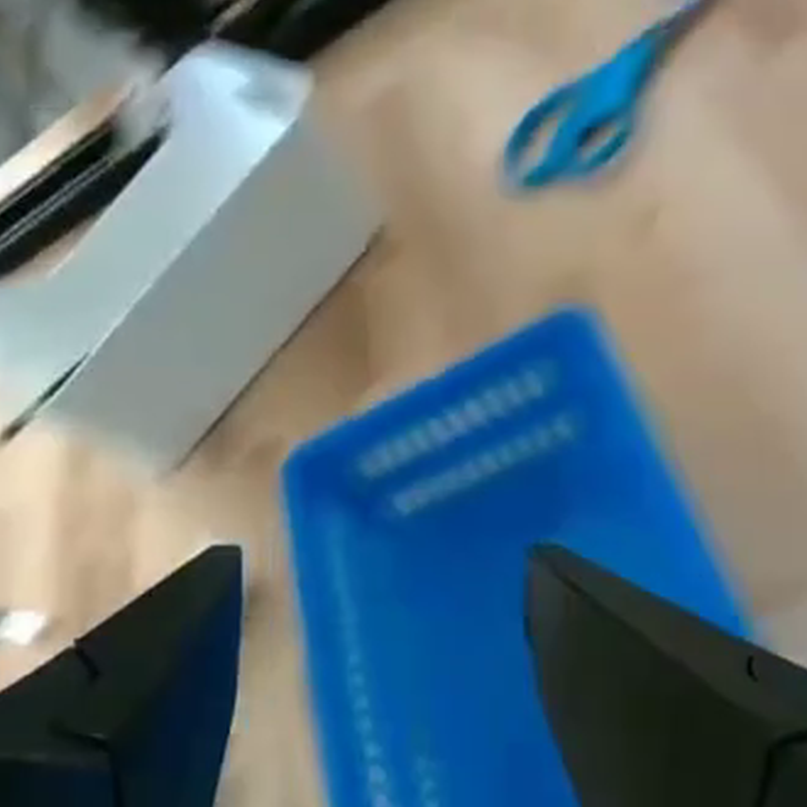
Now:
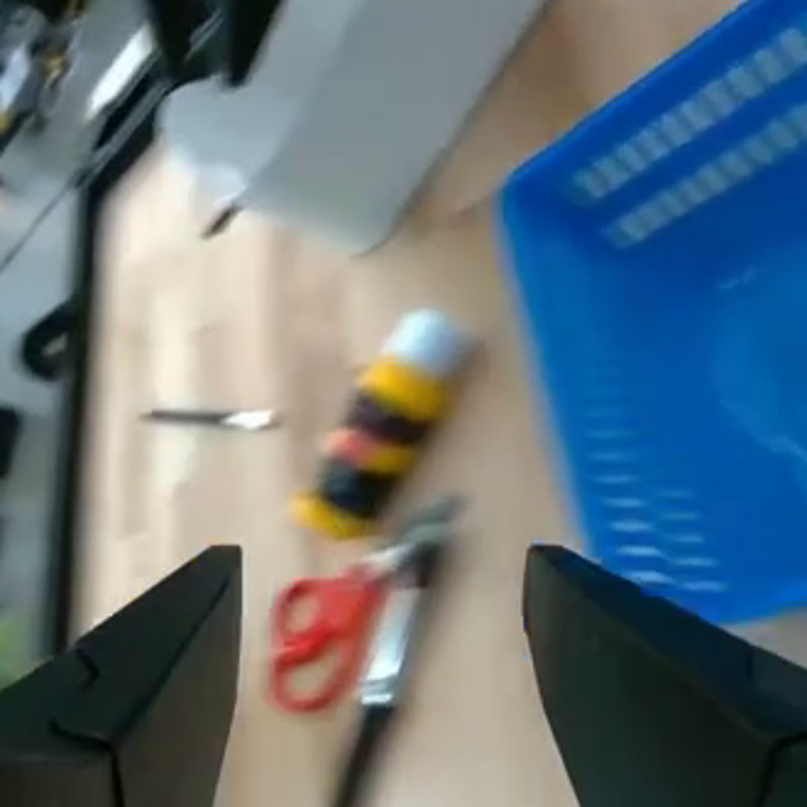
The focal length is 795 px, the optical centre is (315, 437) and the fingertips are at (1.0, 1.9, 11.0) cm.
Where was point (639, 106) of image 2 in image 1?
[412, 408]
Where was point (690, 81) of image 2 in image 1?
[455, 396]
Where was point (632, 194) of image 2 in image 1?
[401, 477]
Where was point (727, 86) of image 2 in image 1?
[482, 405]
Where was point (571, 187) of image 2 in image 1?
[349, 466]
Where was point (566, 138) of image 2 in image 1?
[350, 422]
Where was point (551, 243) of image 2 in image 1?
[328, 510]
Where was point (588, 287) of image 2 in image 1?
[360, 550]
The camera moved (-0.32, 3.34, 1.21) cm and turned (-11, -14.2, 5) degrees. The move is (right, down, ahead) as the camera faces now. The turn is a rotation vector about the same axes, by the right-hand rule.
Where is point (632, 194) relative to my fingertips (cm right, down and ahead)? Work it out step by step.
Match in image 1: (401, 477)
Lens distortion: small
With the camera's turn undone = (401, 477) rotated by (11, 14.2, -5) degrees = (609, 303)
Parallax in y = 303 - 194 = 109 px
Pixels from centre = 303 - 437 = -134 px
Depth = (focal length * move down - pixels from centre * move ahead) / parallax = (795 * 3.34 - (-134) * 1.21) / 109 = (2655.3 - (-162.14)) / 109 = 2817.44 / 109 = 25.8 cm
Right of the camera = (x - centre x) * depth / focal length = (632 - 315) * 25.8 / 795 = 10.3 cm
Down from the camera = (y - centre y) * depth / focal length = (194 - 437) * 25.8 / 795 = -7.9 cm
From the fingertips = (right, down, depth) - fingertips = (10.3, -7.9, 25.8) - (1.0, 1.9, 11.0) = (9.3, -9.8, 14.8) cm
If I closed now, would that point be between the fingertips? no
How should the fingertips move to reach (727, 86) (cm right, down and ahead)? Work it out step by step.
Match in image 1: (482, 405)
Lens distortion: small
With the camera's turn undone = (482, 405) rotated by (11, 14.2, -5) degrees = (702, 212)
Parallax in y = 212 - 86 = 126 px
Pixels from centre = 212 - 437 = -225 px
Depth = (focal length * move down - pixels from centre * move ahead) / parallax = (795 * 3.34 - (-225) * 1.21) / 126 = (2655.3 - (-272.25)) / 126 = 2927.55 / 126 = 23.2 cm
Right of the camera ~ 12.1 cm
Down from the camera ~ -10.4 cm
From the fingertips = (right, down, depth) - fingertips = (12.1, -10.4, 23.2) - (1.0, 1.9, 11.0) = (11.1, -12.3, 12.2) cm
If I closed now, would that point be between the fingertips? no
